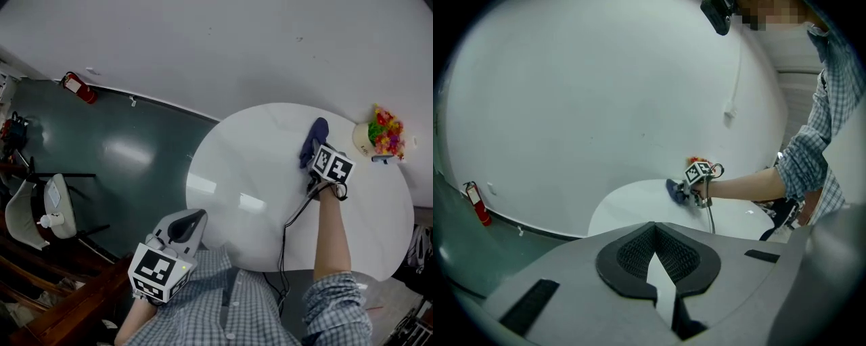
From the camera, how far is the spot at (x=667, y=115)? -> 48.6cm
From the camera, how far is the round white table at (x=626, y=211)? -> 30.9cm
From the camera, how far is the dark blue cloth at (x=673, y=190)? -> 47.1cm
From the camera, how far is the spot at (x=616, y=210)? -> 29.9cm
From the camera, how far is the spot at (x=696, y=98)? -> 47.5cm
